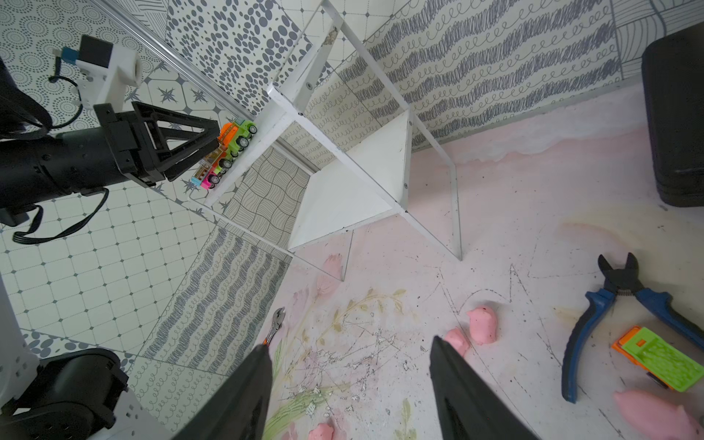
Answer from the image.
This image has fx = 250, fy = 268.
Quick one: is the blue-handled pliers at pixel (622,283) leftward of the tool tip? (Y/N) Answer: N
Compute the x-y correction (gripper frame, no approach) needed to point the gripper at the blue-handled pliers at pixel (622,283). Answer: 0.275 meters to the right; 0.080 meters down
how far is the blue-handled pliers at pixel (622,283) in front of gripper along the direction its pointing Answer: 0.133 meters
